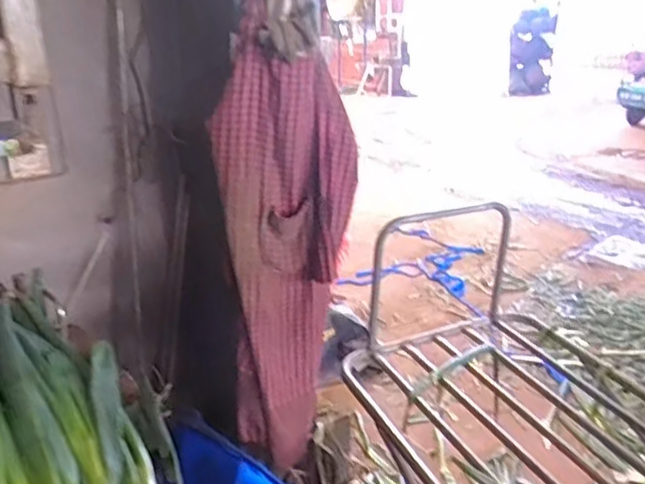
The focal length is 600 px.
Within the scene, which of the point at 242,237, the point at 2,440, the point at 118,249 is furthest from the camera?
the point at 118,249

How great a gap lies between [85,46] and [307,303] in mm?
912

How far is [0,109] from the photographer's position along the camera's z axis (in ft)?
4.483

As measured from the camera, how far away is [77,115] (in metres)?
1.641

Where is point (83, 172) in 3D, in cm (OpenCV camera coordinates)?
(-66.6, -19.3, 167.0)

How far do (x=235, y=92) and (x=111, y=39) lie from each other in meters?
0.543

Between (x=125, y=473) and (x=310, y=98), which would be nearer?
(x=125, y=473)

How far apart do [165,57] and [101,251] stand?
0.590 m

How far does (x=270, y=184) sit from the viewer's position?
1405 millimetres

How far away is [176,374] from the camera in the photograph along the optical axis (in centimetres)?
195.0

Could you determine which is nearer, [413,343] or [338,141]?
[338,141]

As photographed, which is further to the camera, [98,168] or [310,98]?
[98,168]

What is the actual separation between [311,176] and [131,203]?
22.72 inches

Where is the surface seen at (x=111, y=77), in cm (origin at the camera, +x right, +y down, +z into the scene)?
(-58.8, -46.0, 167.2)

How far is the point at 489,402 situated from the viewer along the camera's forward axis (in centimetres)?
226.1

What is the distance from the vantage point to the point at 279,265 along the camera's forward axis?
1.459m

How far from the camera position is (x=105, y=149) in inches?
66.84

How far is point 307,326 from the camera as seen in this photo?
156.4 centimetres

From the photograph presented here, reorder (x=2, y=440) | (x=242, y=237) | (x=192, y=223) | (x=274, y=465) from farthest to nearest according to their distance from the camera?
(x=192, y=223), (x=274, y=465), (x=242, y=237), (x=2, y=440)

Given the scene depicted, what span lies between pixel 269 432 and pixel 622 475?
148.6cm

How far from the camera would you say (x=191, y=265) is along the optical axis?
77.39 inches

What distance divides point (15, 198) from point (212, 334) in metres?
0.759

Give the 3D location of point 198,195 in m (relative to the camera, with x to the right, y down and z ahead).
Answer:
(-0.395, -0.147, 1.911)
